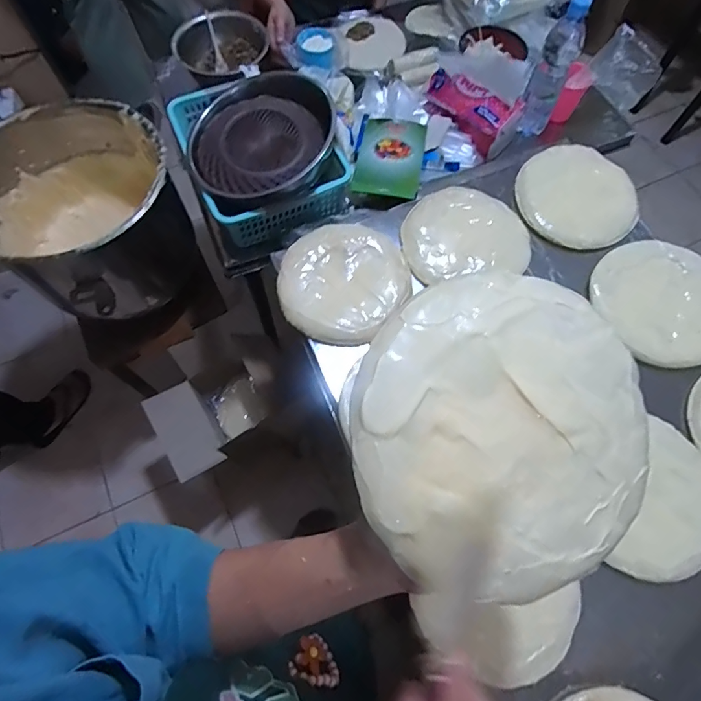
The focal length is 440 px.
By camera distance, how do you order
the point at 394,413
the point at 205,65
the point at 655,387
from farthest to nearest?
the point at 205,65 → the point at 655,387 → the point at 394,413

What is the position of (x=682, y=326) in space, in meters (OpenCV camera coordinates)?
(0.492, -0.035, 0.655)

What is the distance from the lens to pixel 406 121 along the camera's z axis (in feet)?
2.712

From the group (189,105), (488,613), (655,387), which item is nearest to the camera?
(488,613)

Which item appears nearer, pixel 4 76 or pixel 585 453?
pixel 585 453

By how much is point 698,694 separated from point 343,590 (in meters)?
0.509

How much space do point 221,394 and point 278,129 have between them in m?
0.681

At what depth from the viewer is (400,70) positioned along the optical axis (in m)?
0.923

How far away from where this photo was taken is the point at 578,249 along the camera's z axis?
2.370 ft

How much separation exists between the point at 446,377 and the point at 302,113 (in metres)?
0.667

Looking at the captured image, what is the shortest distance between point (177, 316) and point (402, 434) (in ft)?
2.873

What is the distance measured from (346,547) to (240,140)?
0.688 meters

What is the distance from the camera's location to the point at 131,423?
1343 millimetres

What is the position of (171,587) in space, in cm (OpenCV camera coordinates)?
(-13.0, 17.2, 32.1)

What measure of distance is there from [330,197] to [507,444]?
0.633 meters

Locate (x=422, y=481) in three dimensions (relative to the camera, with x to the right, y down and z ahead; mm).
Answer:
(39, 70, 236)

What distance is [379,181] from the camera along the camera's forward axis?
0.777 meters

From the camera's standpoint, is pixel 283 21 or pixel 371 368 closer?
pixel 371 368

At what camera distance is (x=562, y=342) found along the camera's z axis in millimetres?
268

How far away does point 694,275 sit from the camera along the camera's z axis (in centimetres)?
68.6

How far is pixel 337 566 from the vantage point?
27.2 centimetres

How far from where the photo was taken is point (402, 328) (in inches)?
9.92

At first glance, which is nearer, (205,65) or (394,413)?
(394,413)
